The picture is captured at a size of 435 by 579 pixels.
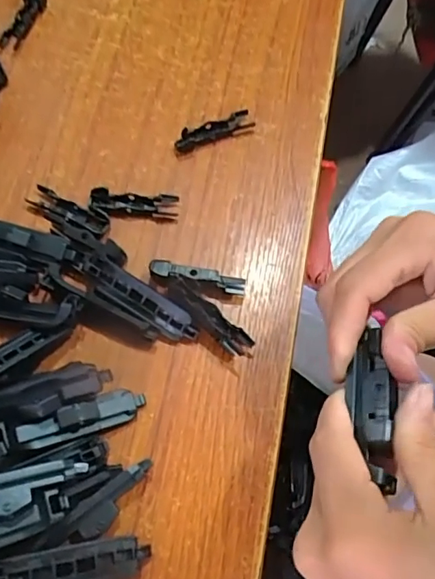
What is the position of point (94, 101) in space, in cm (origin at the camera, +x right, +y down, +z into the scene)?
(-8.5, -13.0, 35.8)

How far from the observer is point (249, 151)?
13.37 inches

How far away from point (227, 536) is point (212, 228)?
17.6cm

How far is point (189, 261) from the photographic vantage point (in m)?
0.309

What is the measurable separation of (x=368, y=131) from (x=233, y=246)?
51.18 inches

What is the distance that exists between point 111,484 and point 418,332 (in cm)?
15.8

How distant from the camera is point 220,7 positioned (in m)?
0.396

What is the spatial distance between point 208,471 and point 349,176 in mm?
942

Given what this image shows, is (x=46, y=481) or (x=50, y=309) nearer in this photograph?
(x=46, y=481)

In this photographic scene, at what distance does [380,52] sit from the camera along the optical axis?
4.049ft

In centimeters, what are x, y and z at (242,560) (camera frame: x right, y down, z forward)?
(1.2, 13.2, 23.7)

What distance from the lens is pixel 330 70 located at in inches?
14.41

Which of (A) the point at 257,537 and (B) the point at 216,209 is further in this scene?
(B) the point at 216,209

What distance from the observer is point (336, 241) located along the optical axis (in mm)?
879

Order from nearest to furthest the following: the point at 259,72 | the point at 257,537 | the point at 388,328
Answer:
the point at 388,328
the point at 257,537
the point at 259,72

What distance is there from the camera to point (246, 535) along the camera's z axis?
0.241 meters

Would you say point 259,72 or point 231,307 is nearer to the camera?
point 231,307

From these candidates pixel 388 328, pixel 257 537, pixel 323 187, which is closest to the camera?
pixel 388 328

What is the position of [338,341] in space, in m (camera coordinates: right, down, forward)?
(0.053, 0.023, 0.218)

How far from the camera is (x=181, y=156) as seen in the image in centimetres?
33.6

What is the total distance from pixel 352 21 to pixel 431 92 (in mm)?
248

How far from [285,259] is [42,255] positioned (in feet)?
0.470

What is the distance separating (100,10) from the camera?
1.302 feet
